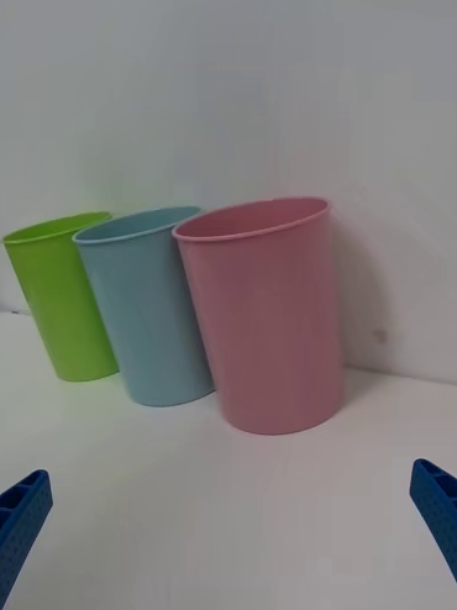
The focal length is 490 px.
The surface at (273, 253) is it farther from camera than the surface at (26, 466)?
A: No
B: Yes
A
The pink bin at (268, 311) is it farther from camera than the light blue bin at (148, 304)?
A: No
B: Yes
A
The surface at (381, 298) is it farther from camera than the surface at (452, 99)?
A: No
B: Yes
B
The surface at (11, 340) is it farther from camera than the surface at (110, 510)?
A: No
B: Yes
B
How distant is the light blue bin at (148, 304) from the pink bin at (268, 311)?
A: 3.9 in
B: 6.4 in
B
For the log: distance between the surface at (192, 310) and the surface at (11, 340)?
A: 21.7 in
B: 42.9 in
A
